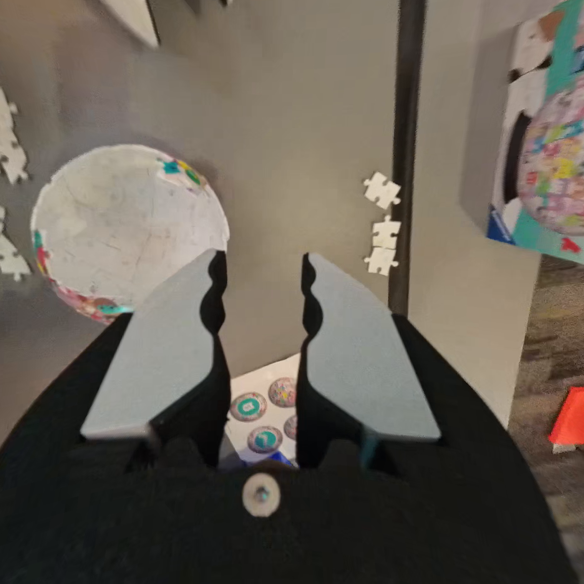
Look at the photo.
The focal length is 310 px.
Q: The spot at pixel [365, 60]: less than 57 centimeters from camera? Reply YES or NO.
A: YES.
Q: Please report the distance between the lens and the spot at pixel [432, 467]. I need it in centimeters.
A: 6.1 centimeters.
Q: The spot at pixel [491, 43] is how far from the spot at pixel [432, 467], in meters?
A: 0.367 meters.
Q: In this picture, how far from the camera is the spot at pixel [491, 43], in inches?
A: 11.1 inches.
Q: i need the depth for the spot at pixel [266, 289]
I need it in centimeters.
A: 33.1 centimeters.
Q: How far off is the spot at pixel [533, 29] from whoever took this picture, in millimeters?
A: 270 millimeters.
